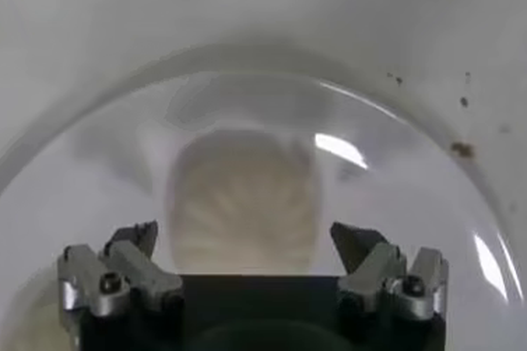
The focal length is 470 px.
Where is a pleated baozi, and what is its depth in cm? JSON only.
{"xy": [243, 202], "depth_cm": 26.0}
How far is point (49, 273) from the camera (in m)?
0.244
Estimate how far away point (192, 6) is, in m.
0.274
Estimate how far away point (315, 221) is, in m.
0.265
